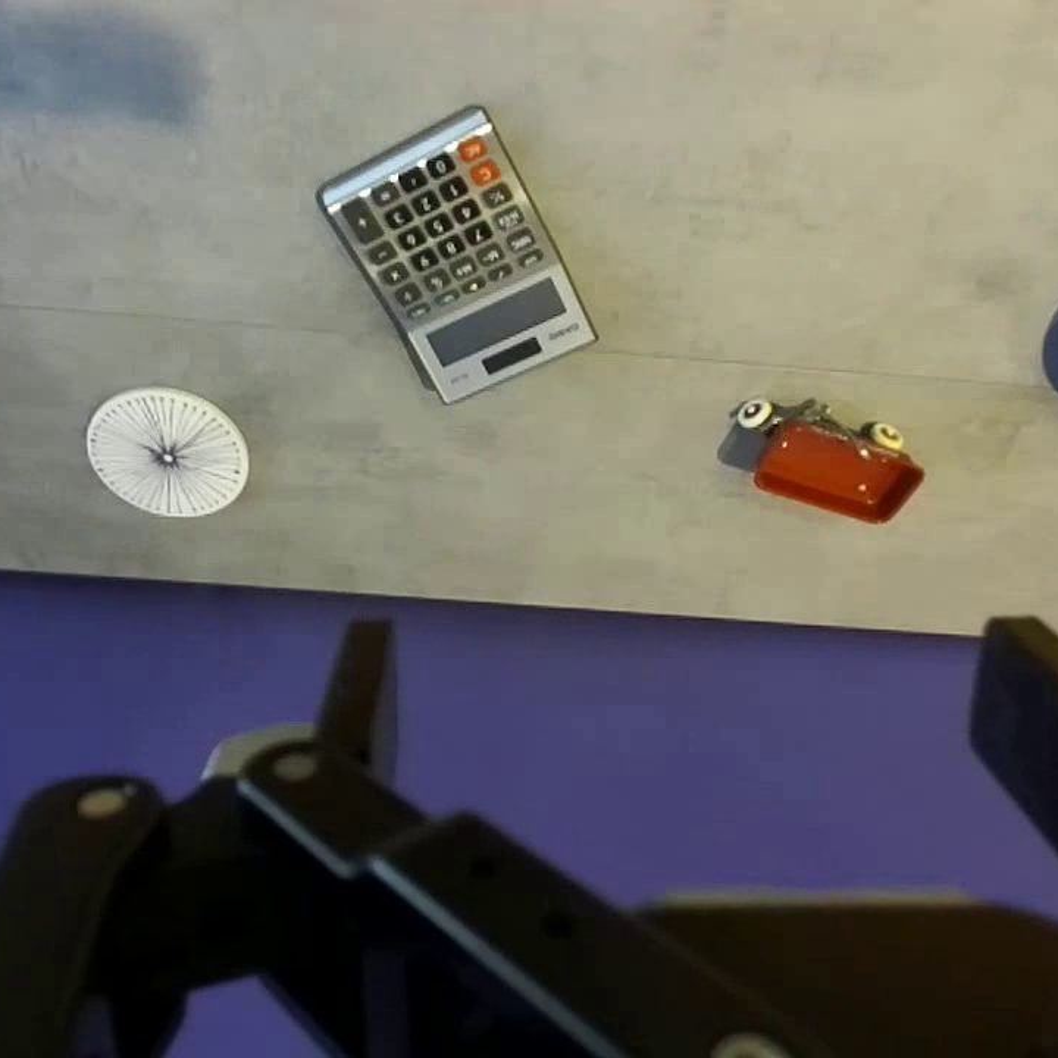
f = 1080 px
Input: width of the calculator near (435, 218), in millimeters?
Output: 102 mm wide.
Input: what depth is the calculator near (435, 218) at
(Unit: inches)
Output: Approximately 22.9 in.
